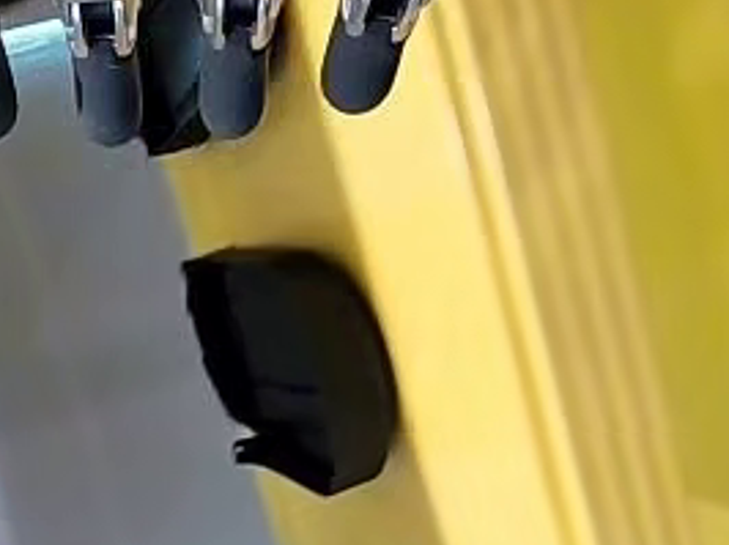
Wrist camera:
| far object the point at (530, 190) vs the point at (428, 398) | The point at (428, 398). |
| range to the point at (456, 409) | 15.2 inches. |
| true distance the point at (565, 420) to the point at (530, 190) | 3.3 inches. |
